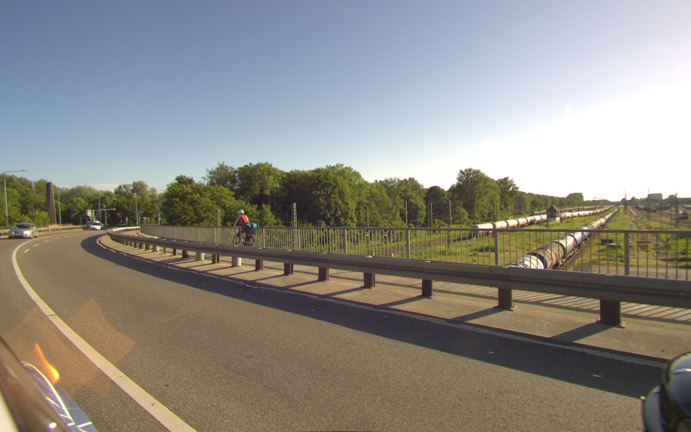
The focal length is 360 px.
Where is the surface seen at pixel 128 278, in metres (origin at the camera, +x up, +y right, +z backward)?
(-1.72, -5.91, -10.02)

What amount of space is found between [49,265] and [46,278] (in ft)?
13.7

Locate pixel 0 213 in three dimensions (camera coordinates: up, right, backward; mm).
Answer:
(158, -47596, -50313)

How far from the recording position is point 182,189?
261 ft

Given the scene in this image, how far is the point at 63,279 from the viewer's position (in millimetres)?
9807

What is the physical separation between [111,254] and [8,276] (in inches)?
313

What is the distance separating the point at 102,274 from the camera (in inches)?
429

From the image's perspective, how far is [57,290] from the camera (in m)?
8.25

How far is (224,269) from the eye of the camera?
1077cm

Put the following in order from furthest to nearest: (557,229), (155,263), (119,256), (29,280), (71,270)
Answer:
(119,256)
(155,263)
(71,270)
(29,280)
(557,229)

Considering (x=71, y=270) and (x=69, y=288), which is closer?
(x=69, y=288)

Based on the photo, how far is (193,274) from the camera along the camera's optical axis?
10.5 metres

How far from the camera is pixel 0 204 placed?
52126 millimetres

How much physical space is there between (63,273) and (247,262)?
5598 mm

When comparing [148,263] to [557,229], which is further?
[148,263]

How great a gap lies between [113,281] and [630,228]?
1182 cm

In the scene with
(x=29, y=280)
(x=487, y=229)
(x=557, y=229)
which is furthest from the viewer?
(x=29, y=280)

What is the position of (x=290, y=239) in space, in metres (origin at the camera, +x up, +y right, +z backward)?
(-0.91, -1.83, -13.36)

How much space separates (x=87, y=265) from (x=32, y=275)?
103 inches

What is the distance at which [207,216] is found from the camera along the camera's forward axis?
2948 inches

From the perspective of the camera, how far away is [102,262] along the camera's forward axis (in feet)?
47.0

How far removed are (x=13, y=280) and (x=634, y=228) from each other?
48.2 ft
